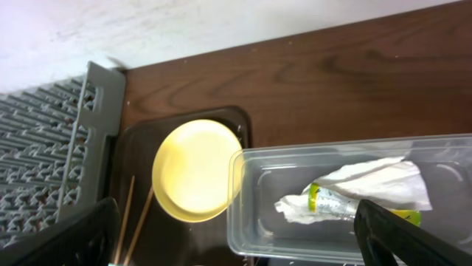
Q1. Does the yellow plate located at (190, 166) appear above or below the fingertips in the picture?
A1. above

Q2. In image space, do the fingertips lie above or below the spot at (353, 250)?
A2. above

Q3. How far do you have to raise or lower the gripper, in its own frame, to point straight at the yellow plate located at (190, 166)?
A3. 18.0 centimetres down

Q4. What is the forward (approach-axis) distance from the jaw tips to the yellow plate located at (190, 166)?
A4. 31.8 centimetres

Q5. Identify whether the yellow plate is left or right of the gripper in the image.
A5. left

